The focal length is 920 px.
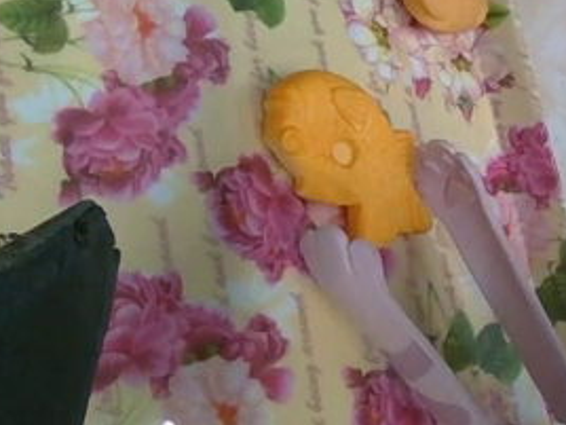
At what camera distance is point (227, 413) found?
0.242m

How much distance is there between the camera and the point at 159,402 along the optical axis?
0.233 metres

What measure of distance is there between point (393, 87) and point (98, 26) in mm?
101

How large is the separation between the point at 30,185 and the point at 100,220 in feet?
0.287

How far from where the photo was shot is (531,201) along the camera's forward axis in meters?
0.318

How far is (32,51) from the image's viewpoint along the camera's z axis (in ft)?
0.767

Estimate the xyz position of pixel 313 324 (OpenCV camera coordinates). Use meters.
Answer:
(0.009, 0.031, 0.261)

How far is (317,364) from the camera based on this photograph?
26.0 centimetres

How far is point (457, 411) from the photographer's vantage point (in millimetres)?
280

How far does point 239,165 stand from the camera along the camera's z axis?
0.258m

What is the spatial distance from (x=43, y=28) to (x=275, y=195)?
7.7 centimetres

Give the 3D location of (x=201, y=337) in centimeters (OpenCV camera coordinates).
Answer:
(-2.0, 3.1, 24.2)

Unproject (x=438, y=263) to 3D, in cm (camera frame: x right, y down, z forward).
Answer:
(5.0, 1.6, 29.2)

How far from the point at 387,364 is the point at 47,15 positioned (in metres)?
0.136

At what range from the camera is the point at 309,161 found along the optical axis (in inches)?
10.37

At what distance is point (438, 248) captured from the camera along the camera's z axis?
11.52 inches

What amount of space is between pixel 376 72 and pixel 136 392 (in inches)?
5.01
